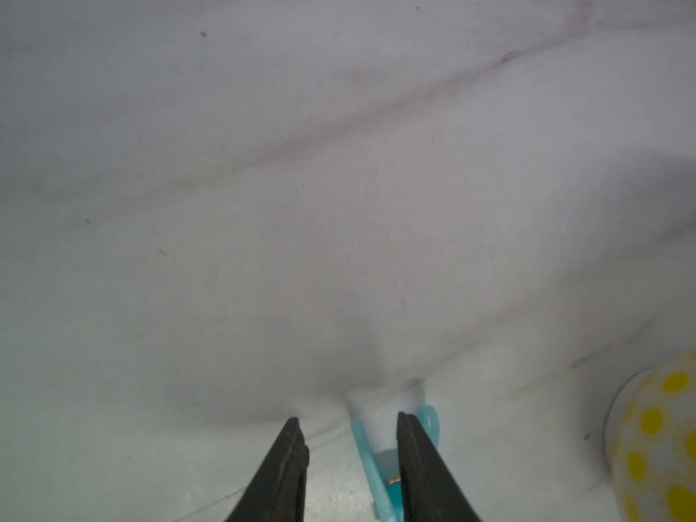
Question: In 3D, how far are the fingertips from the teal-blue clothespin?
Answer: 3.7 centimeters.

